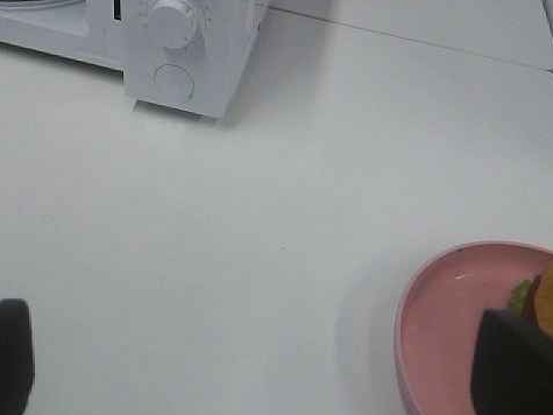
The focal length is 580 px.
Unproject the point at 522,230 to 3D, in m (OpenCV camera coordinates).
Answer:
(0.194, 0.018, 0.471)

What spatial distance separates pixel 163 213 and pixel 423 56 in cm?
35.0

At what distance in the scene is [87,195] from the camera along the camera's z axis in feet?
1.408

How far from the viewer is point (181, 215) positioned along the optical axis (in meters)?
0.431

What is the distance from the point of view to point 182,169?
462 millimetres

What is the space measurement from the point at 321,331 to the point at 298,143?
17.9 cm

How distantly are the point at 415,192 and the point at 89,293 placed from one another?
26.7cm

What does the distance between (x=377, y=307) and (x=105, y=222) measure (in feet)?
0.661

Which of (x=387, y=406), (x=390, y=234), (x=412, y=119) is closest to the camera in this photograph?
(x=387, y=406)

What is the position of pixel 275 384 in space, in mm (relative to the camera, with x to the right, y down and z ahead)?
(-1, 108, 359)

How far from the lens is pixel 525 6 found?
0.723 m

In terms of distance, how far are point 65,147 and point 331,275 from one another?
23.1 centimetres

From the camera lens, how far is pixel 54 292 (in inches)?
14.64

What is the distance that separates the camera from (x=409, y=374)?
35.8 centimetres

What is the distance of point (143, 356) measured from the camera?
0.356 m

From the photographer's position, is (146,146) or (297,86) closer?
(146,146)

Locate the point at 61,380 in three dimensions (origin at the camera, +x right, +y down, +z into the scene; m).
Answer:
(-0.124, 0.099, 0.337)

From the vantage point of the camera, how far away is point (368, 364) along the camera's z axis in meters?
0.377

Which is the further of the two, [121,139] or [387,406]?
[121,139]

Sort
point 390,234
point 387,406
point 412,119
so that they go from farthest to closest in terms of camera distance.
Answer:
point 412,119
point 390,234
point 387,406

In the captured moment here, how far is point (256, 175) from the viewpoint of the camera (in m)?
0.472

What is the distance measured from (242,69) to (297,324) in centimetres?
24.1

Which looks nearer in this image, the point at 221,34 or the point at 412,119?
the point at 221,34
